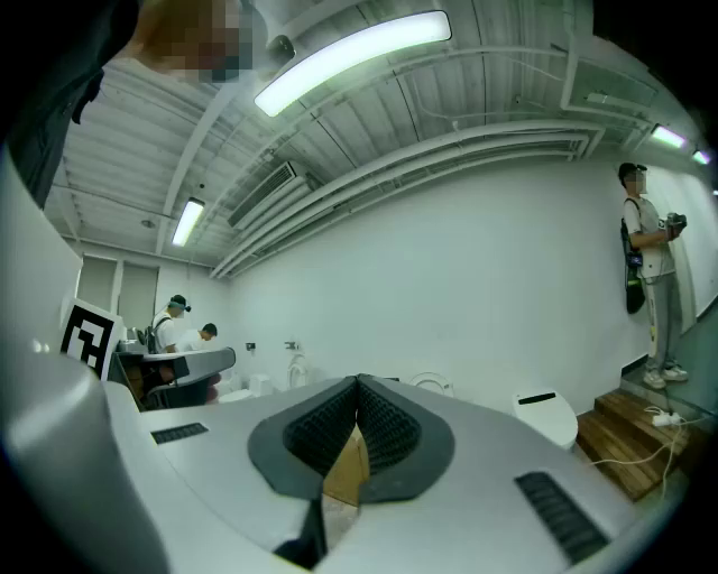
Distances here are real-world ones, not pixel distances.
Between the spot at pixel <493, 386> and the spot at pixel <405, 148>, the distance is 2.14 meters.
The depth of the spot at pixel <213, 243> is 2.58 meters.
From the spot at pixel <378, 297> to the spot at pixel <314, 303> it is 0.85 meters.
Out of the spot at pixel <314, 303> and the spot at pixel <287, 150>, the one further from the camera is the spot at pixel <314, 303>.
